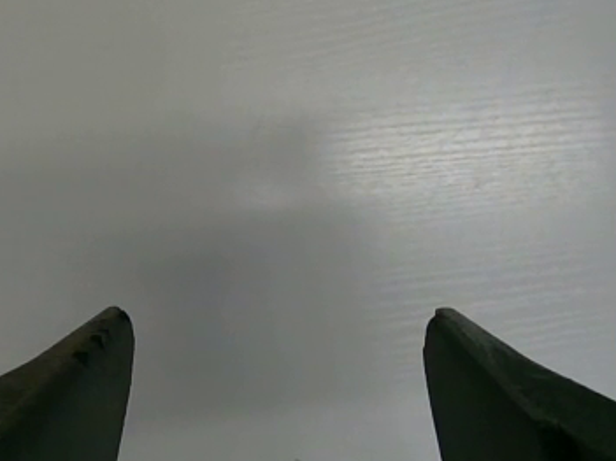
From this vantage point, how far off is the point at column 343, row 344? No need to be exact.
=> Looks like 32 centimetres.
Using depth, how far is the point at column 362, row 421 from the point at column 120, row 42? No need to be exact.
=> roughly 21 centimetres
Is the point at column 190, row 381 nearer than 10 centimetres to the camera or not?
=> nope
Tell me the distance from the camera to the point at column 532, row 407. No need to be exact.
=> The camera is 9 centimetres from the point at column 532, row 407.
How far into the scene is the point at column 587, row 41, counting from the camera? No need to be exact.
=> It's roughly 31 centimetres from the lens.
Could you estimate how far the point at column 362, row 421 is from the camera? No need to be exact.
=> I'd say 33 centimetres.
